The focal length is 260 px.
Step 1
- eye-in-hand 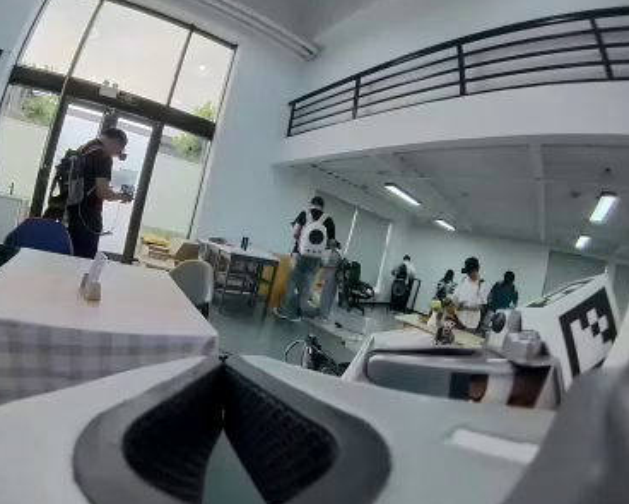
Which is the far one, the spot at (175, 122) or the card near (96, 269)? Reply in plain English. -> Out of the spot at (175, 122) and the card near (96, 269), the one further from the camera is the spot at (175, 122).
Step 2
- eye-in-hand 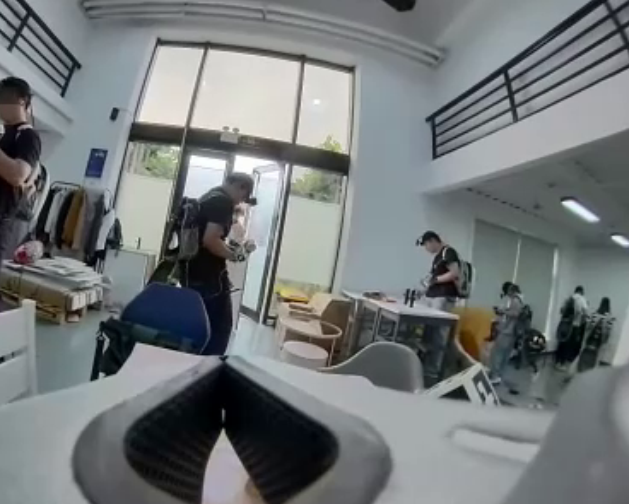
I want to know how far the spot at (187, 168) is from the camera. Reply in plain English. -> The picture puts the spot at (187, 168) at a depth of 3.35 metres.
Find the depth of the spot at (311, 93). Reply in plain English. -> From the viewpoint of this photo, the spot at (311, 93) is 3.95 metres away.
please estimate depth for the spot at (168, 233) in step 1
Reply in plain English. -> The distance between the camera and the spot at (168, 233) in step 1 comes out to 3.82 metres.
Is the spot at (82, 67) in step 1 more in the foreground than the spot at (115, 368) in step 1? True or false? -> False.
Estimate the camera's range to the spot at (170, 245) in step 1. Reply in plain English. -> The range from the camera to the spot at (170, 245) in step 1 is 3.36 metres.
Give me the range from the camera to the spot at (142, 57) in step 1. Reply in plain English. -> The spot at (142, 57) in step 1 lies at roughly 2.87 metres from the camera.
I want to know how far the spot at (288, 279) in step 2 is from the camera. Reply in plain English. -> The range from the camera to the spot at (288, 279) in step 2 is 3.89 metres.
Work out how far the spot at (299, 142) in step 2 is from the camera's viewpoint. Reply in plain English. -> Along the camera's viewing axis, the spot at (299, 142) in step 2 is 3.89 metres out.
